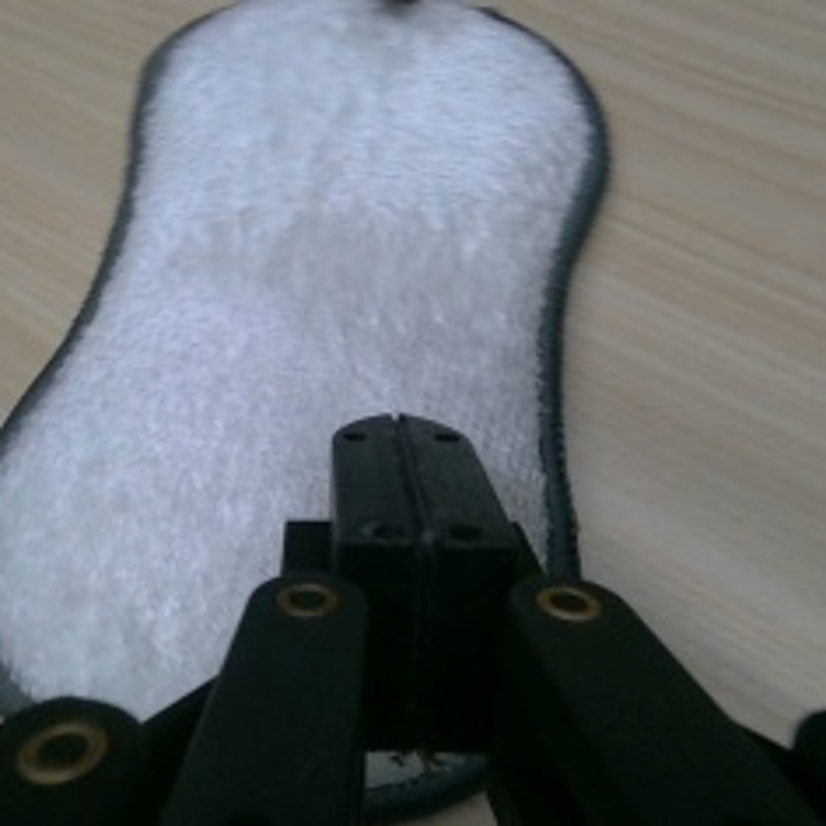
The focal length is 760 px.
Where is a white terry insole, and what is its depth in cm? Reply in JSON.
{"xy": [365, 169], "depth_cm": 16.8}
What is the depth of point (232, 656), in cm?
6.2
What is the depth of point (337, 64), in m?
0.18
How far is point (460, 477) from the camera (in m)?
0.09
